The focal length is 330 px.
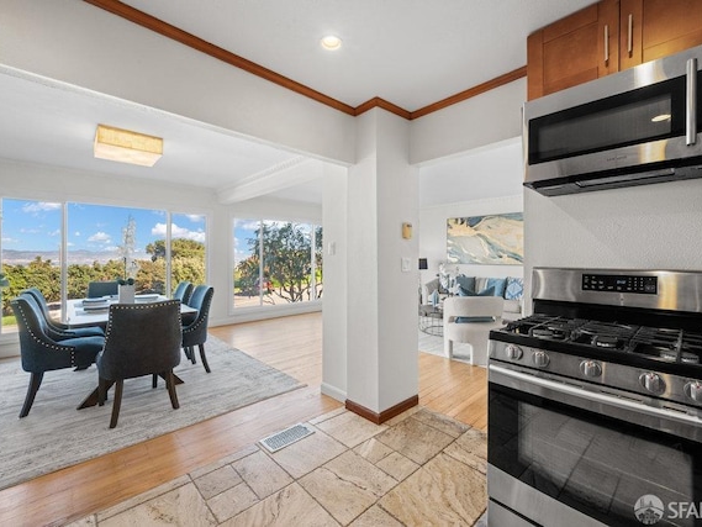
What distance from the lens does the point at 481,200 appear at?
24.0 feet

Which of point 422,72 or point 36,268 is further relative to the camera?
point 36,268

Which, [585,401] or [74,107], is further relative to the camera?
[74,107]

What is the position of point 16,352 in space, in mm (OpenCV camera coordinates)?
(-4513, 1202, 4678)

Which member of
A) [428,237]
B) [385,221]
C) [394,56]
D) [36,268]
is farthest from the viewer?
[428,237]

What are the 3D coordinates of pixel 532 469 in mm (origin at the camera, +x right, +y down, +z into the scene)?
(757, 859, 1370)

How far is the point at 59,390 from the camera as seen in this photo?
3328 mm

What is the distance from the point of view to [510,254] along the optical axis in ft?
22.3

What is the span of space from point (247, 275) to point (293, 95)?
528cm

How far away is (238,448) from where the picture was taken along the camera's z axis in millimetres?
2343

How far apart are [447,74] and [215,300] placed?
5.79m

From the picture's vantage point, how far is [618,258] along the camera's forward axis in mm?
1626

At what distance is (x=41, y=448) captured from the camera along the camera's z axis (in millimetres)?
2362

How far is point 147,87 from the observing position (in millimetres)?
1766

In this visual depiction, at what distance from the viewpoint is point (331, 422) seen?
2.64 m

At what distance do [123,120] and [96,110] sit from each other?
0.72 feet

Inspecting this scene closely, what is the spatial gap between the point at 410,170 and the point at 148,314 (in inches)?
96.4

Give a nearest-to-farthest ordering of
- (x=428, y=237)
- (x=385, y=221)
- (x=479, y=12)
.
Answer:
1. (x=479, y=12)
2. (x=385, y=221)
3. (x=428, y=237)

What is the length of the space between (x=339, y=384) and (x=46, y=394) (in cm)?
276

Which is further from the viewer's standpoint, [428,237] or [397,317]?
[428,237]

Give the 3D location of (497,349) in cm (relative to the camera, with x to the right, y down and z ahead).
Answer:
(65, 38, 145)

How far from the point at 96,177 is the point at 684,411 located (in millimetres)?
6805

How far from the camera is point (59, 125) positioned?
3351 millimetres
